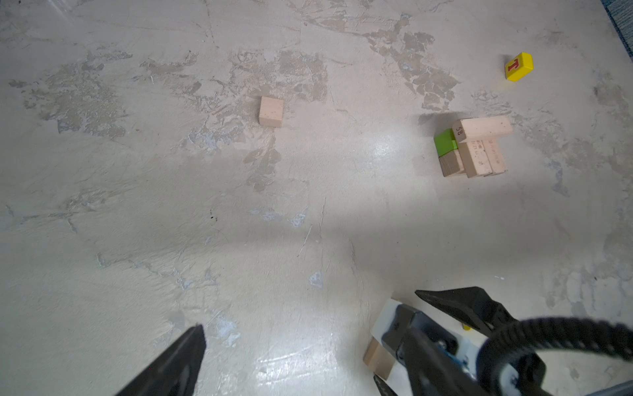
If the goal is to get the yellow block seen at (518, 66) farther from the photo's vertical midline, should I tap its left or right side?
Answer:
left
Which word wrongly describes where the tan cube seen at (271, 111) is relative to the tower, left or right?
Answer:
right
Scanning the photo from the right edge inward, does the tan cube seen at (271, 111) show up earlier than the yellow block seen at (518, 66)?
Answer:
no
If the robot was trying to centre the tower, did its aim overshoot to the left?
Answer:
yes
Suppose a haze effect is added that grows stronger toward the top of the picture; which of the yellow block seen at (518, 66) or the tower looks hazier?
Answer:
the yellow block
